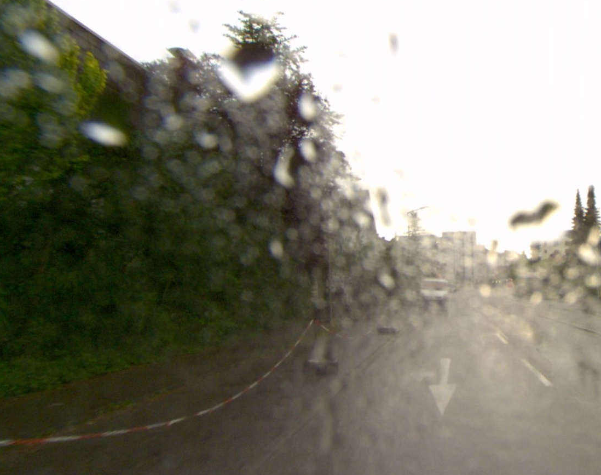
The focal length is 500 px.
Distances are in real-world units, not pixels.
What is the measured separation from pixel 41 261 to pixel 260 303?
19.8ft

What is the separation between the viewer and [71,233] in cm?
1020

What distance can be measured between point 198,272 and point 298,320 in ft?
27.5

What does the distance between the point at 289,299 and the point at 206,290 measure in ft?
19.9

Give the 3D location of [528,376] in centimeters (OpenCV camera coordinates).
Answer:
(405, 248, 805)

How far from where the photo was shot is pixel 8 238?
9.23 meters

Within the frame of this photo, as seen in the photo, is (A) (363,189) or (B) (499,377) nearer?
(B) (499,377)

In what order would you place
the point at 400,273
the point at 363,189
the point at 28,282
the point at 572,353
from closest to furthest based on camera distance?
the point at 28,282, the point at 572,353, the point at 400,273, the point at 363,189

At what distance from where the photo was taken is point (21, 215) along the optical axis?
31.6 feet

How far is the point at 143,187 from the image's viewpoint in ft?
30.9

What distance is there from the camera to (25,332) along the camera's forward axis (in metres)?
9.44

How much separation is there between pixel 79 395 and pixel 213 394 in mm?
1884

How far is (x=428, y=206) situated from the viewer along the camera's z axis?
43560 millimetres

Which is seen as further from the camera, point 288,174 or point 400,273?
point 400,273

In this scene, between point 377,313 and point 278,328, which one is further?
point 377,313

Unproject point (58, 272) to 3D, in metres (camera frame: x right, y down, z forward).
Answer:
(-4.60, 0.79, 12.23)

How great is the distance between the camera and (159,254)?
36.2ft

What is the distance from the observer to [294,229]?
16.0m

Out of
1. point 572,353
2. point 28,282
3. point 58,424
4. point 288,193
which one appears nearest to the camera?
point 58,424

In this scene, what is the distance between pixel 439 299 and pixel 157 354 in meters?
23.4

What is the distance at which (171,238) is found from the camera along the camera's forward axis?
971 centimetres

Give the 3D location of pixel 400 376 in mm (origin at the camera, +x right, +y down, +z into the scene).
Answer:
(1881, 2601, 9073)

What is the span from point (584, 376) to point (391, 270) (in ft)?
72.5
